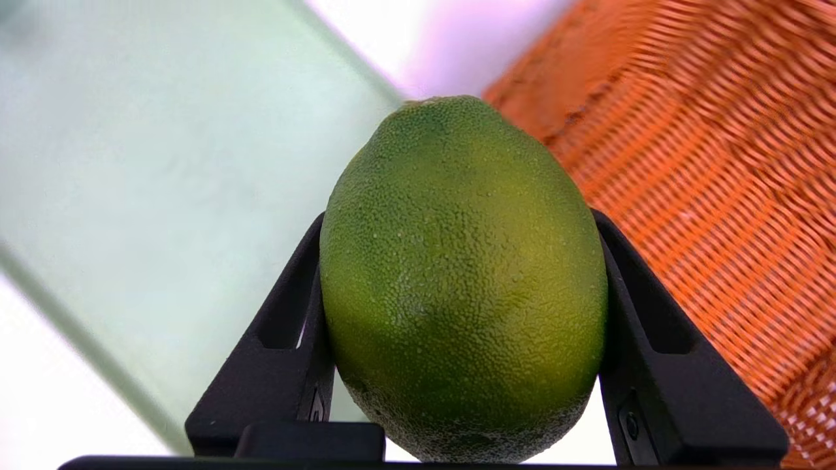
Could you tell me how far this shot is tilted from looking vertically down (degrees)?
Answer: 3°
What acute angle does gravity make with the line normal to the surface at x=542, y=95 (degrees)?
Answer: 69°
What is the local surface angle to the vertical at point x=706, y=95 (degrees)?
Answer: 20°
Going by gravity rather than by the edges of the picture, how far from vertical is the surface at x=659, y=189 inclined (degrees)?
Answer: 89°
